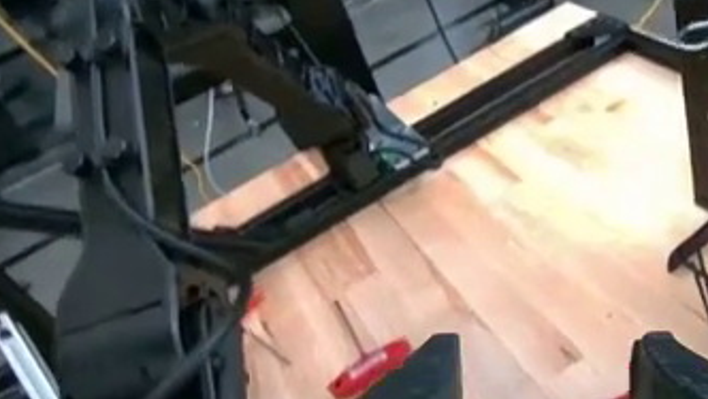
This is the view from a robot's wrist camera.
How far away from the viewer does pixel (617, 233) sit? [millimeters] 600 mm
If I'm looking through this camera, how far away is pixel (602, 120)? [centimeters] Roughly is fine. 74 cm
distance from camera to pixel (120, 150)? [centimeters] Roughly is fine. 38 cm
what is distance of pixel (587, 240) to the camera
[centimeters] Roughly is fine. 61 cm
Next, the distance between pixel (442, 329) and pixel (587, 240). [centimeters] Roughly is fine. 16 cm
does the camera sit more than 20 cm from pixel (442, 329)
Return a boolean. True
